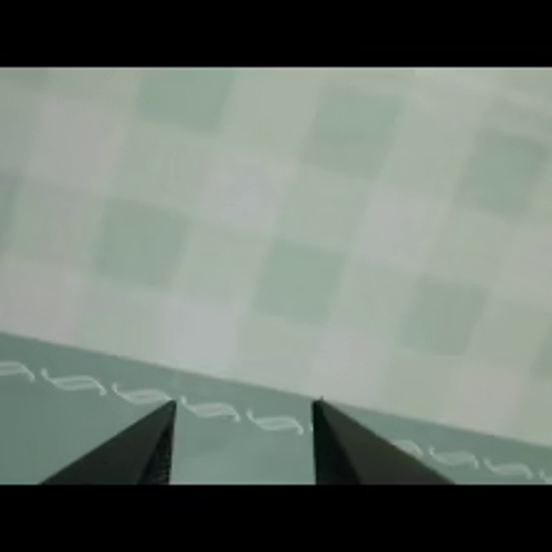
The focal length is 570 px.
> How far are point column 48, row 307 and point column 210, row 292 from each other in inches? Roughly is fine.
3 inches.
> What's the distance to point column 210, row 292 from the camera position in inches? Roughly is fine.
11 inches.
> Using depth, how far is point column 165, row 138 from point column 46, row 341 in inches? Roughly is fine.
5 inches.
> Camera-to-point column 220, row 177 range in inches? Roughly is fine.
11 inches.
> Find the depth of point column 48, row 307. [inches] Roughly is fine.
11 inches.
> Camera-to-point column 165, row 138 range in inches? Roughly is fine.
11 inches.
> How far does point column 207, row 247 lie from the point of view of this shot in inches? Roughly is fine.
11 inches.
